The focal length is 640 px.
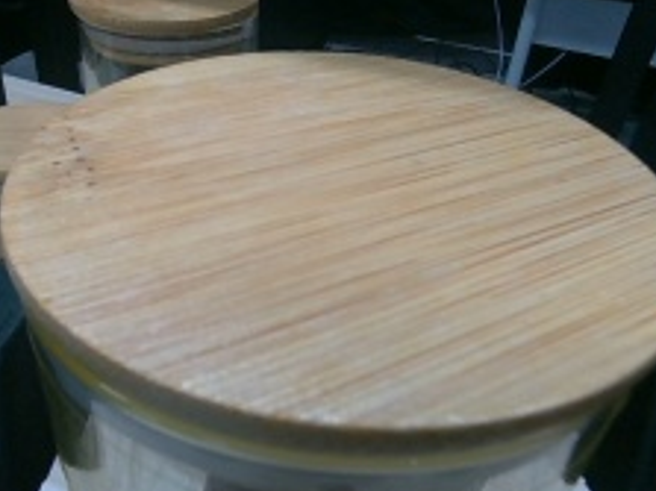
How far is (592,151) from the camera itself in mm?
83

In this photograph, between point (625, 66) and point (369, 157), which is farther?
point (625, 66)

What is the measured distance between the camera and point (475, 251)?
0.064 meters

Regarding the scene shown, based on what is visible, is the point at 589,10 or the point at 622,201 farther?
the point at 589,10

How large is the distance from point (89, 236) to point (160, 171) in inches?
0.51

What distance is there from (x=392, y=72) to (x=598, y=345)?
0.177 feet

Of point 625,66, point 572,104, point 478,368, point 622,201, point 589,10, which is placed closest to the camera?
point 478,368

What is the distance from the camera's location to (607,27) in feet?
5.869

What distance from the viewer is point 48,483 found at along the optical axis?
0.805ft

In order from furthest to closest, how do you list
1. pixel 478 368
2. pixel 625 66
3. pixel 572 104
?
pixel 572 104, pixel 625 66, pixel 478 368

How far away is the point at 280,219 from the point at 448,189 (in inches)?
0.78

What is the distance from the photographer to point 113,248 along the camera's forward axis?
0.058 m

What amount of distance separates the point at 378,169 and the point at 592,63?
221.8cm

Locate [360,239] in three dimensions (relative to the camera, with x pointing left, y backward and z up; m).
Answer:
(-0.003, -0.064, 0.001)

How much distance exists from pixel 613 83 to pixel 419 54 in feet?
6.948

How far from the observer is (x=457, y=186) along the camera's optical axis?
0.073m

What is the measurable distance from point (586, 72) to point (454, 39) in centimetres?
41.4

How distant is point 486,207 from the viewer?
71mm

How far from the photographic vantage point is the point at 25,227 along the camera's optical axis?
59mm

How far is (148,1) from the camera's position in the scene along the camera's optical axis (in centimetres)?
20.6

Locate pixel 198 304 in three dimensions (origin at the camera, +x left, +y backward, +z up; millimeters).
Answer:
(11, -54, -5)

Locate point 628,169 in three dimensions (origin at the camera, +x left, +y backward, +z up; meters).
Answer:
(-0.035, -0.080, 0.009)

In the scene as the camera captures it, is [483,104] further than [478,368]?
Yes
